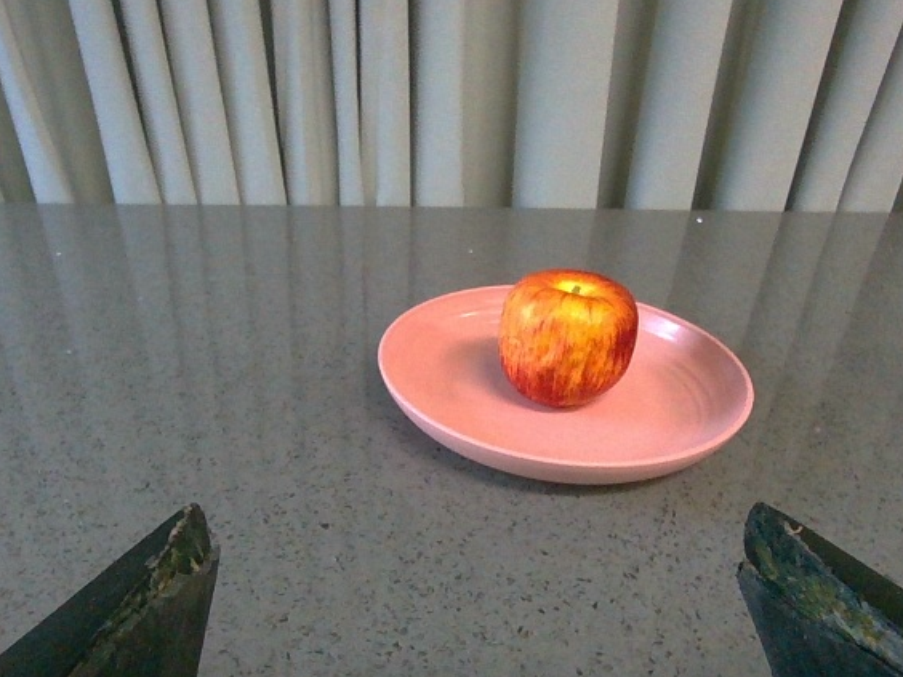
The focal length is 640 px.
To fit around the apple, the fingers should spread 6.5 centimeters.
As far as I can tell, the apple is 30.1 centimeters from the camera.
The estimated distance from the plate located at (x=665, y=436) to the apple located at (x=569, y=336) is 7.2 centimeters.
